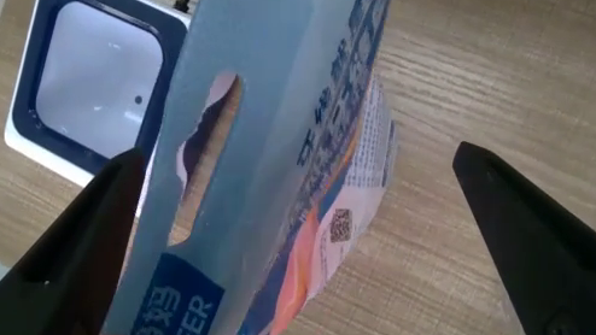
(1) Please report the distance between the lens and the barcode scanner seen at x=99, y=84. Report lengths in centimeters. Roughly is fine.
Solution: It's 19 centimeters away.
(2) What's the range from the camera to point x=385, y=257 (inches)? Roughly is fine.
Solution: Somewhere near 9 inches.
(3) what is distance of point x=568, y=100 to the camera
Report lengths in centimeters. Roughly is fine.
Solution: Roughly 23 centimeters.
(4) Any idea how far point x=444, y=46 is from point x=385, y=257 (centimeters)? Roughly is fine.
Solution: I get 13 centimeters.
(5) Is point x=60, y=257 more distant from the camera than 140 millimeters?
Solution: No.
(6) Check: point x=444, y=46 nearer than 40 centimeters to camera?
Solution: Yes.
